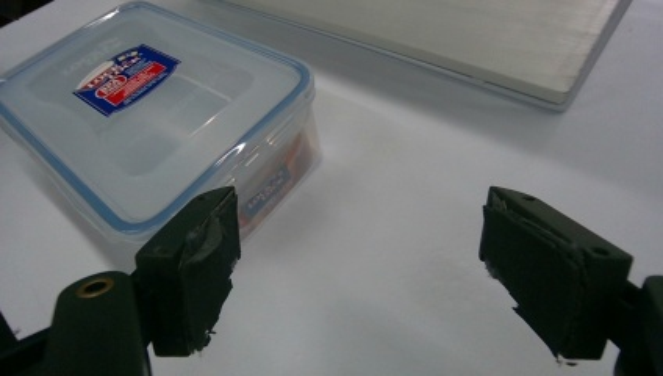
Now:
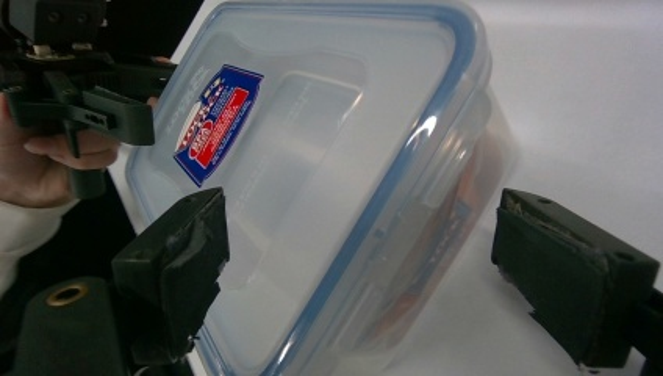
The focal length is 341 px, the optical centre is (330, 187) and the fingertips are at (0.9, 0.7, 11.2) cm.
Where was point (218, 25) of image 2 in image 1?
[135, 15]
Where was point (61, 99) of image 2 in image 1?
out of view
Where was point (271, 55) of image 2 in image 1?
[187, 51]
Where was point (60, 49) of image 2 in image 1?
out of view
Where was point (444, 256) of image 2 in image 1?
[269, 200]
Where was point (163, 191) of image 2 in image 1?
[54, 115]
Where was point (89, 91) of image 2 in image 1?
out of view
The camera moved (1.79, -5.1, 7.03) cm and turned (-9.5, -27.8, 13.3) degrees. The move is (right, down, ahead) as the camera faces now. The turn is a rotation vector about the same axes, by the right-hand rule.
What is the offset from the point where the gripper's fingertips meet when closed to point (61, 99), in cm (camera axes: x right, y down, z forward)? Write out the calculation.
In image 1: out of view, so can't triangulate
Estimated depth ≈ 18.7 cm
Right of the camera ≈ -14.9 cm
Down from the camera ≈ -4.9 cm
Offset = (right, down, depth) − fingertips = (-14.9, -4.9, 18.7) − (0.9, 0.7, 11.2) = (-15.8, -5.6, 7.5) cm
Between the fingers? no
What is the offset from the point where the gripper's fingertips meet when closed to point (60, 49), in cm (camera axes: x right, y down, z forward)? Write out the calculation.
In image 1: out of view, so can't triangulate
Estimated depth ≈ 23.2 cm
Right of the camera ≈ -18.6 cm
Down from the camera ≈ -9.5 cm
Offset = (right, down, depth) − fingertips = (-18.6, -9.5, 23.2) − (0.9, 0.7, 11.2) = (-19.5, -10.2, 12.0) cm
Between the fingers? no
